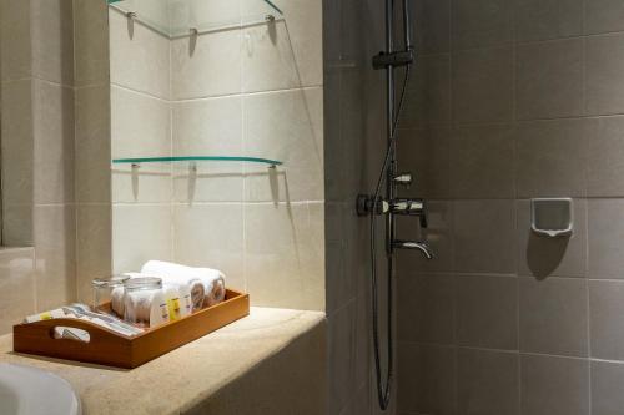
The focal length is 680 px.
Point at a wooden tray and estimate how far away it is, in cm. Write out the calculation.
Position in the image: (122, 344)
Edge pixels: (15, 349), (247, 314)
Size in the image = √((247 − 15)² + (349 − 314)²) = 235 px
True size ≈ 41.1 cm
Depth = focal length × true size / size in the image = 680 × 41.1 / 235 = 118.9 cm
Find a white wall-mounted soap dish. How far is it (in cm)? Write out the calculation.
Position in the image: (552, 217)
Edge pixels: (531, 211), (573, 222)
Size in the image = √((573 − 531)² + (222 − 211)²) = 43 px
True size ≈ 12.7 cm
Depth = focal length × true size / size in the image = 680 × 12.7 / 43 = 200.8 cm
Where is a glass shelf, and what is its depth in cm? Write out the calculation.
Position in the image: (196, 160)
Edge pixels: (112, 160), (280, 161)
Size in the image = √((280 − 112)² + (161 − 160)²) = 168 px
True size ≈ 35.2 cm
Depth = focal length × true size / size in the image = 680 × 35.2 / 168 = 142.5 cm
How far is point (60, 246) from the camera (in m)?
1.43
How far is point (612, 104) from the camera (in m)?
1.90
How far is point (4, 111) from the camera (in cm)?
138.2
